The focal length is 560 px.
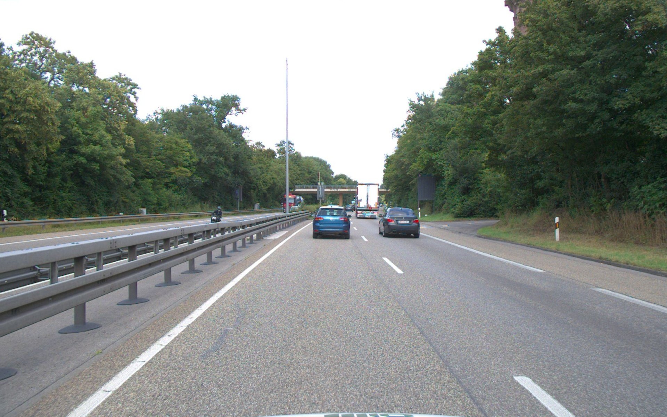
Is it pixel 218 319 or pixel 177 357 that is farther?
pixel 218 319

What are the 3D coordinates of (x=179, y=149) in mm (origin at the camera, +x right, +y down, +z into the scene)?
(-17894, -5973, 63051)

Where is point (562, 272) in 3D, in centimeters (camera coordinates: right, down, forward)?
(548, 157, 1377)

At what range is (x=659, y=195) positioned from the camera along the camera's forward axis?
65.6ft

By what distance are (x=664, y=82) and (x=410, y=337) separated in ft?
51.5

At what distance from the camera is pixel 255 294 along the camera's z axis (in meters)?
9.60

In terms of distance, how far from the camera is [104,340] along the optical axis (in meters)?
6.45

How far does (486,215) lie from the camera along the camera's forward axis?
50146 mm

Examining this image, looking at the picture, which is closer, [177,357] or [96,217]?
[177,357]

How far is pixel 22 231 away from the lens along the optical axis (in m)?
31.9

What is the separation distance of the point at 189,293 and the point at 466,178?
43.7 metres

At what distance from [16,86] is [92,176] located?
13.2 metres

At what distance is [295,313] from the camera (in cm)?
807

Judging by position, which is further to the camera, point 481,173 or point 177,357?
point 481,173

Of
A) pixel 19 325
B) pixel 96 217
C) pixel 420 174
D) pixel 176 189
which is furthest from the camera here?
pixel 176 189

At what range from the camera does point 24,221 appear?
36405mm

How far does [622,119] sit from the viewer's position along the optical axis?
2266cm

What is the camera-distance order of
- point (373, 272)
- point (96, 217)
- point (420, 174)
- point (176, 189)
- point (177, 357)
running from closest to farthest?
point (177, 357) < point (373, 272) < point (96, 217) < point (420, 174) < point (176, 189)

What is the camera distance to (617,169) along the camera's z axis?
75.3 feet

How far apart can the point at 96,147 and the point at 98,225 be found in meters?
5.50

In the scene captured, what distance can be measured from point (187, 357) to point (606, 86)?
2122 cm

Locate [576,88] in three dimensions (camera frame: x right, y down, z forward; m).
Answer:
(9.13, -4.28, 21.51)

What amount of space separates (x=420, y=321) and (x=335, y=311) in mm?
1293
